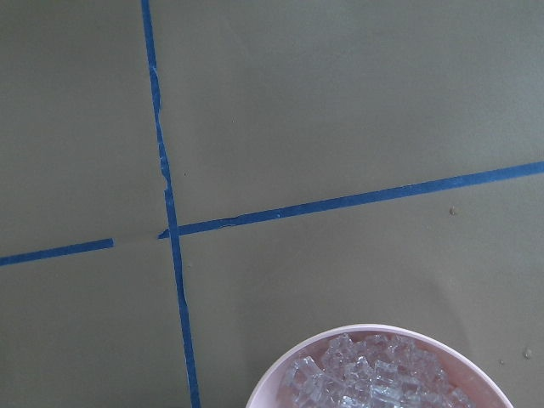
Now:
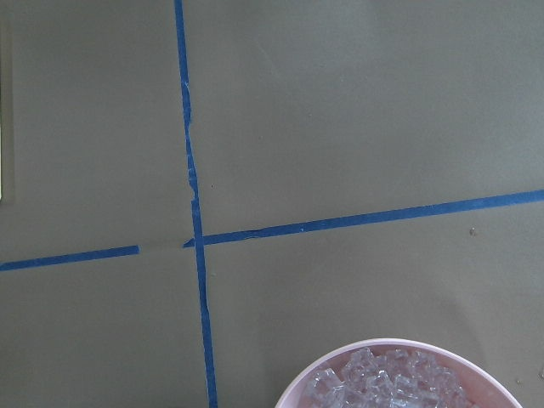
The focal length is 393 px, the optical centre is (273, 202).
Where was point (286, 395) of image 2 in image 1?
[262, 385]
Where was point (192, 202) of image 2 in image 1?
[165, 192]
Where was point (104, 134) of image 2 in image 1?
[73, 125]
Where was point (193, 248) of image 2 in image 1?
[168, 239]
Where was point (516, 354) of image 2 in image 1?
[499, 334]
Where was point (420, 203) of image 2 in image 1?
[398, 184]
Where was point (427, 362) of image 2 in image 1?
[406, 346]
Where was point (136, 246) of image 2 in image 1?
[110, 240]
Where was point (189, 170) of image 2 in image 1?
[161, 158]
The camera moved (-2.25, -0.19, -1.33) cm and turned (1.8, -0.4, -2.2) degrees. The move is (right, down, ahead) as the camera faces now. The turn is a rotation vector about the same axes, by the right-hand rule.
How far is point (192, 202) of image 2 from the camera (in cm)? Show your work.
In image 1: (165, 192)
Lens distortion: small
Without the rotation = (165, 192) rotated by (-1.8, 0.4, 2.2) degrees = (168, 200)
Shift in x = 168 - 192 = -24 px
Pixels from centre = 168 - 273 = -105 px
Depth = (focal length * move right - pixels from centre * move ahead) / shift = (393 * (-2.25) - (-105) * (-1.33)) / (-24) = (-884.25 - 139.65) / (-24) = -1023.9 / (-24) = 42.7 cm
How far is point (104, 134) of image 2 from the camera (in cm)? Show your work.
In image 1: (73, 125)
Lens distortion: small
Without the rotation = (73, 125) rotated by (-1.8, 0.4, 2.2) degrees = (80, 131)
Shift in x = 80 - 104 = -24 px
Pixels from centre = 80 - 273 = -193 px
Depth = (focal length * move right - pixels from centre * move ahead) / shift = (393 * (-2.25) - (-193) * (-1.33)) / (-24) = (-884.25 - 256.69) / (-24) = -1140.94 / (-24) = 47.5 cm
